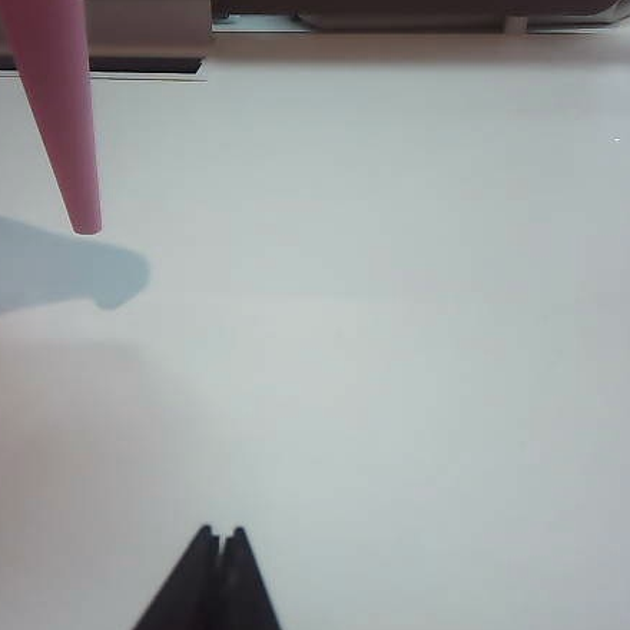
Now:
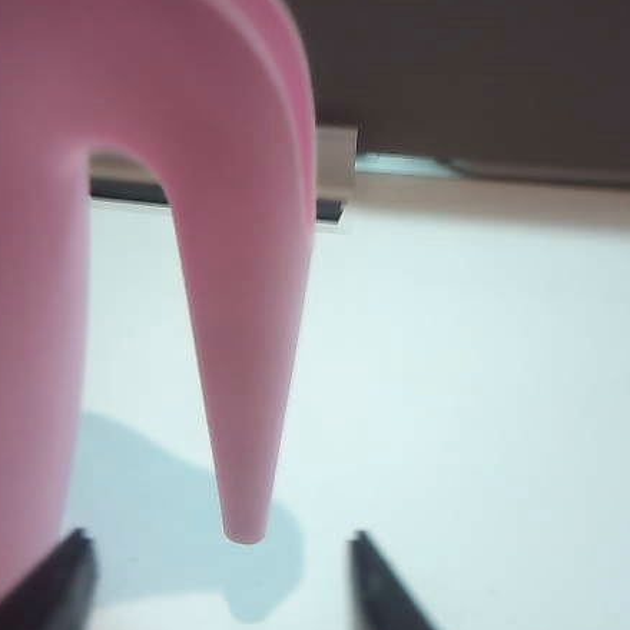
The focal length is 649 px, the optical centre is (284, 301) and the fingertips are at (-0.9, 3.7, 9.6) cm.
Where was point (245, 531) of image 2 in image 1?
[84, 226]
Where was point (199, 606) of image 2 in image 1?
[72, 306]
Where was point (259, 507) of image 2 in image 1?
[90, 195]
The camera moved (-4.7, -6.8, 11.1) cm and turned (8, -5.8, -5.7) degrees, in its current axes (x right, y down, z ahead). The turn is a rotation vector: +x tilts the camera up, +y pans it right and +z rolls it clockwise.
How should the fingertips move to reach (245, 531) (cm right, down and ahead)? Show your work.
In image 1: (84, 226)
Lens distortion: small
With the camera's turn undone = (84, 226) rotated by (-8, 5.8, 5.7) degrees = (159, 302)
Shift in y = 302 - 531 = -229 px
Pixels from centre = 302 - 301 = 1 px
Depth = (focal length · move down - pixels from centre · move ahead) / shift = (649 · (-6.8) - 1 · 11.1) / (-229) = (-4413.2 - 11.1) / (-229) = -4424.3 / (-229) = 19.3 cm
Right of the camera = (x - centre x) · depth / focal length = (245 - 284) · 19.3 / 649 = -1.2 cm
Down from the camera = (y - centre y) · depth / focal length = (531 - 301) · 19.3 / 649 = 6.8 cm
From the fingertips = (right, down, depth) - fingertips = (-1.2, 6.8, 19.3) - (-0.9, 3.7, 9.6) = (-0.3, 3.1, 9.7) cm
Would the fingertips close on that exact spot? no
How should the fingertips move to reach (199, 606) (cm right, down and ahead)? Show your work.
In image 1: (72, 306)
Lens distortion: small
With the camera's turn undone = (72, 306) rotated by (-8, 5.8, 5.7) degrees = (137, 378)
Shift in y = 378 - 606 = -228 px
Pixels from centre = 378 - 301 = 77 px
Depth = (focal length · move down - pixels from centre · move ahead) / shift = (649 · (-6.8) - 77 · 11.1) / (-228) = (-4413.2 - 854.7) / (-228) = -5267.9 / (-228) = 23.1 cm
Right of the camera = (x - centre x) · depth / focal length = (199 - 284) · 23.1 / 649 = -3.0 cm
Down from the camera = (y - centre y) · depth / focal length = (606 - 301) · 23.1 / 649 = 10.9 cm
From the fingertips = (right, down, depth) - fingertips = (-3.0, 10.9, 23.1) - (-0.9, 3.7, 9.6) = (-2.1, 7.2, 13.5) cm
Would the fingertips close on that exact spot? no
